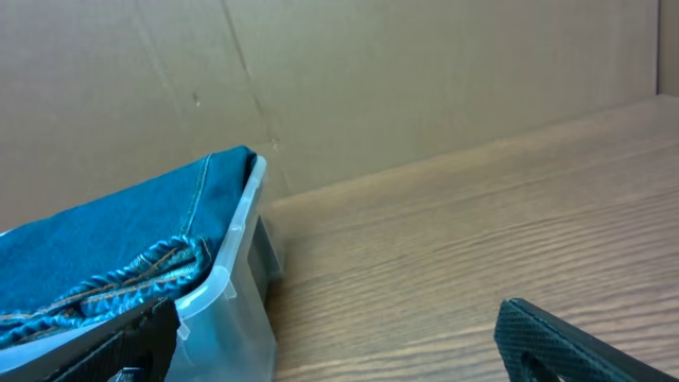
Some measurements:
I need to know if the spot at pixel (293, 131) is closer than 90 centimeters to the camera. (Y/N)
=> Y
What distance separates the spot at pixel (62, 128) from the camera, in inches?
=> 23.5 inches
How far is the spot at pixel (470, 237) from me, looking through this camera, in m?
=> 0.396 meters
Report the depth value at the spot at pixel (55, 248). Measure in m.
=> 0.347 meters
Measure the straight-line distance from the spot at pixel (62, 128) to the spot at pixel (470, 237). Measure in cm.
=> 68.6 centimeters
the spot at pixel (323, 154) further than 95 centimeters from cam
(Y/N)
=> N
